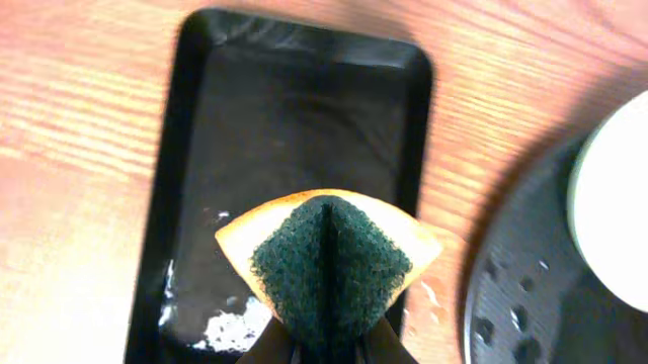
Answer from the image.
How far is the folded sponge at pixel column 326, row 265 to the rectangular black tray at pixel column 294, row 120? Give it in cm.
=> 21.2 centimeters.
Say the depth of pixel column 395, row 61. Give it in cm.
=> 26.6 centimeters.
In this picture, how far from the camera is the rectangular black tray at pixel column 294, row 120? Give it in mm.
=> 270 millimeters.
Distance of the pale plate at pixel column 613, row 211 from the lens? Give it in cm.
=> 27.6 centimeters.
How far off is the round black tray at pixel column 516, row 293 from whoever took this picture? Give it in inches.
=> 11.0 inches.
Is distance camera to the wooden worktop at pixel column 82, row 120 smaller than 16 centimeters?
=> Nope.
